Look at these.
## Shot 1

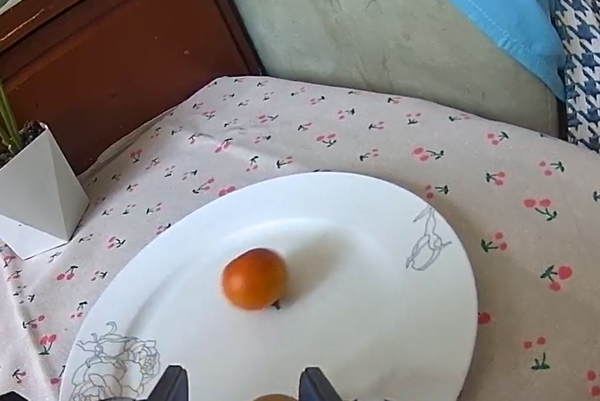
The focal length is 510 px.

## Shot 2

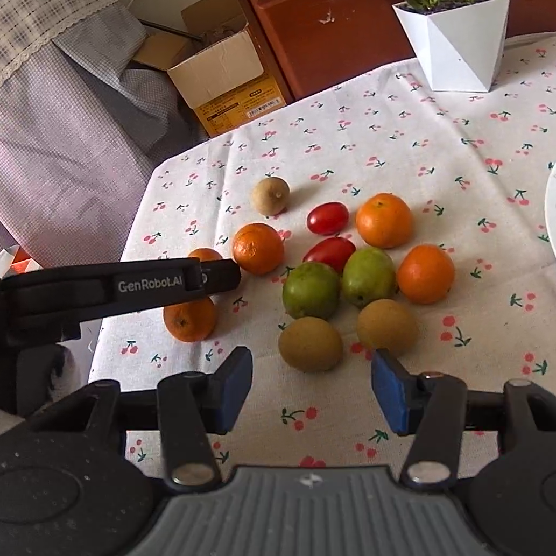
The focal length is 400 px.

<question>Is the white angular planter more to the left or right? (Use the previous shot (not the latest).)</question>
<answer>left</answer>
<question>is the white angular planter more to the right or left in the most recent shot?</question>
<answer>right</answer>
